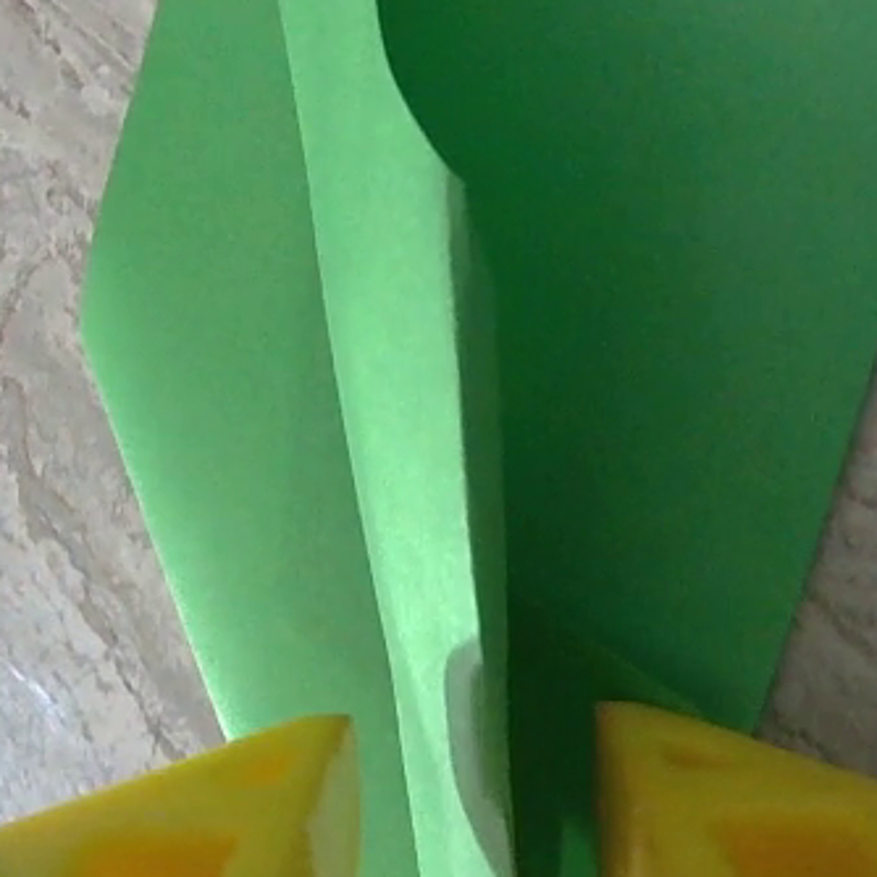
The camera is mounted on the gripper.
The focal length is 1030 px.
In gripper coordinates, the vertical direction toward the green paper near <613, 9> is up.
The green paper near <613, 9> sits 7.1 cm from the gripper's fingertips.
